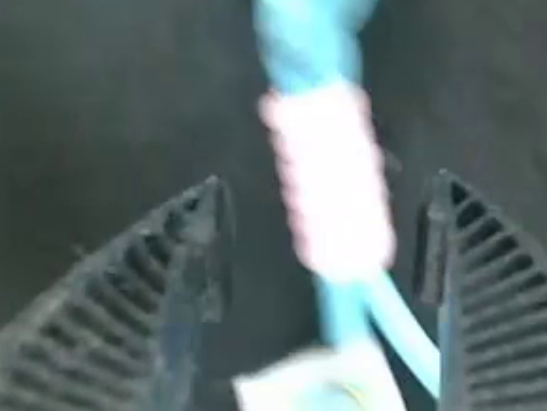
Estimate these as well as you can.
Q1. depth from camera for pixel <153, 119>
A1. ~16.5 centimetres

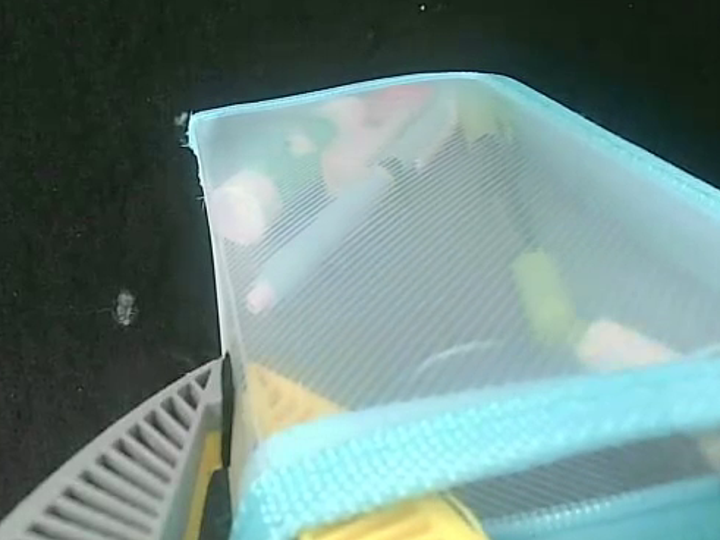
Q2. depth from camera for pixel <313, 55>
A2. ~28.3 centimetres

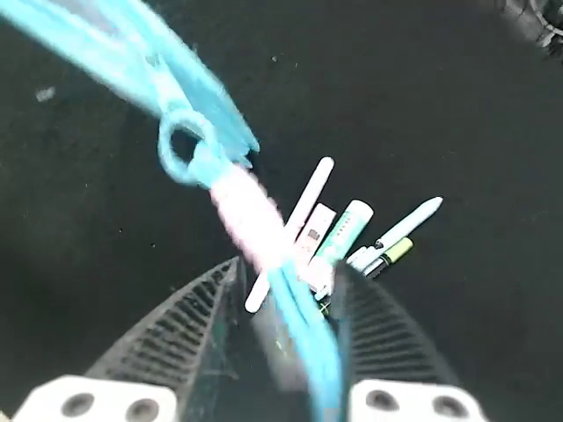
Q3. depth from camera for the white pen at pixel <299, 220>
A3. ~32.9 centimetres

